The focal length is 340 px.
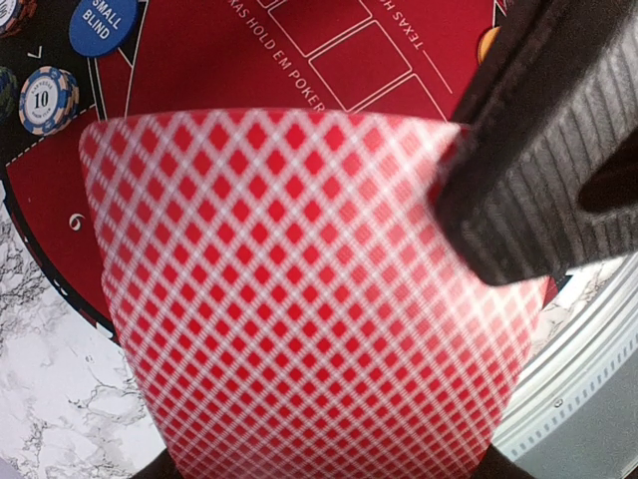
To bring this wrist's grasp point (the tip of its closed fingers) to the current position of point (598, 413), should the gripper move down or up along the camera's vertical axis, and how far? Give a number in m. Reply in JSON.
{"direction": "down", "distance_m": 0.144}

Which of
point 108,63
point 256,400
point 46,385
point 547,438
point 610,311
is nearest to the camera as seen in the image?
point 256,400

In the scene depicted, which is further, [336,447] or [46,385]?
[46,385]

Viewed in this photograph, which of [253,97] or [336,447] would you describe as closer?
[336,447]

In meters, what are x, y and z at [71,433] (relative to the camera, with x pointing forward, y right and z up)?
(0.220, -0.238, -0.175)

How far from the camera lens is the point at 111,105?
154mm

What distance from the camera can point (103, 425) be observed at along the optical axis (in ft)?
0.712

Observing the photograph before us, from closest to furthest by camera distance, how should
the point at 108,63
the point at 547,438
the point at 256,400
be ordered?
1. the point at 256,400
2. the point at 108,63
3. the point at 547,438

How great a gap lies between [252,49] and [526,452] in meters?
0.428

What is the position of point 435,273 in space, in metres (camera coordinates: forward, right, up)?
(0.041, 0.014, -0.003)

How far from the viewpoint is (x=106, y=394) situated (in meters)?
0.208

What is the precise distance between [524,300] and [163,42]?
0.652ft

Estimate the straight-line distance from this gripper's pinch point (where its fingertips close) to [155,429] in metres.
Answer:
0.209

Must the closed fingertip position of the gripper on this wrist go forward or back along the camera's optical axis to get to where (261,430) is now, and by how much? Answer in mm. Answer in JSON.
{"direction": "back", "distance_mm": 43}

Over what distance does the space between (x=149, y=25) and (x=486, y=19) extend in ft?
0.649

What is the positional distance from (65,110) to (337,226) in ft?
0.630

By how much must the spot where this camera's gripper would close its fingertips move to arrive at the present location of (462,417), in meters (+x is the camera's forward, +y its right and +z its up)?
(-0.044, 0.022, 0.024)

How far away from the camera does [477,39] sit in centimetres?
16.0

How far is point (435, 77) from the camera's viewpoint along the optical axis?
165 millimetres

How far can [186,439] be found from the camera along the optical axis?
0.052m

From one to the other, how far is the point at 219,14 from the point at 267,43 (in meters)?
0.033

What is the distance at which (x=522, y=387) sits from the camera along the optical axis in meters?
0.238

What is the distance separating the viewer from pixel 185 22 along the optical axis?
146 mm

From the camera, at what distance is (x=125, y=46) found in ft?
0.478

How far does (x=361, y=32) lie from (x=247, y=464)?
19.0 cm

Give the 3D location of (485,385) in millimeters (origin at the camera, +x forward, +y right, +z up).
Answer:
(47, 26, -22)

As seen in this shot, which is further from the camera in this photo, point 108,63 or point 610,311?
point 610,311
